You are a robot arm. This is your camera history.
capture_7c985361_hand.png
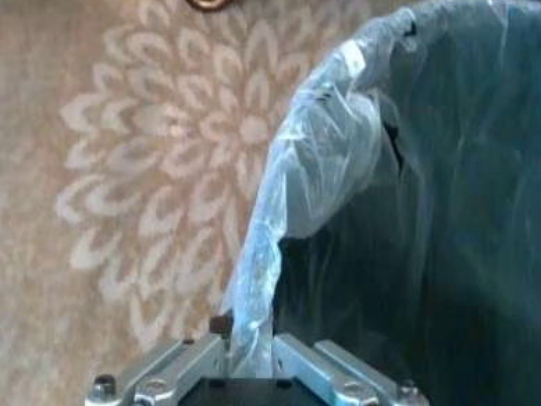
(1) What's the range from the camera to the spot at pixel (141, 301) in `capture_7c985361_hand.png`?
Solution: approximately 43.5 cm
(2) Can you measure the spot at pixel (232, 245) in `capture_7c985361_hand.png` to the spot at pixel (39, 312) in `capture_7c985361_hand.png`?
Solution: approximately 19.8 cm
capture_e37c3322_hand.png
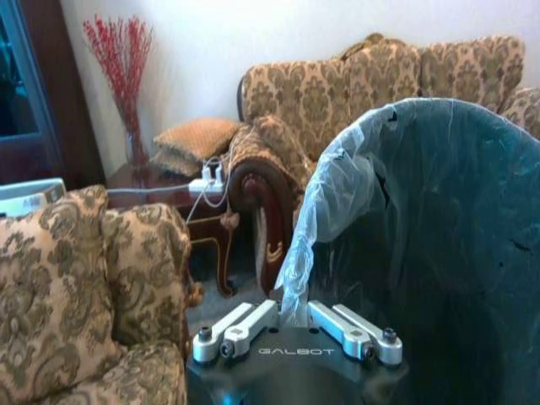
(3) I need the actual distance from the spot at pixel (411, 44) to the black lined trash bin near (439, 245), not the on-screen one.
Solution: approximately 230.4 cm
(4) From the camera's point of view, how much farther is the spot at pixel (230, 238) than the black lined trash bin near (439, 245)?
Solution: approximately 125.6 cm
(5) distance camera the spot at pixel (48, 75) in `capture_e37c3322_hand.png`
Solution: approximately 163.9 cm
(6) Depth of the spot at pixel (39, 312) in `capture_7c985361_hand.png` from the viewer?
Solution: approximately 42.2 cm
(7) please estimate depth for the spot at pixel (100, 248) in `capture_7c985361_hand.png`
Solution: approximately 45.4 cm
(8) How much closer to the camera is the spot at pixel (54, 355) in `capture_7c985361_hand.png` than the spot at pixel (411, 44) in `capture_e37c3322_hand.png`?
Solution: 170.5 cm
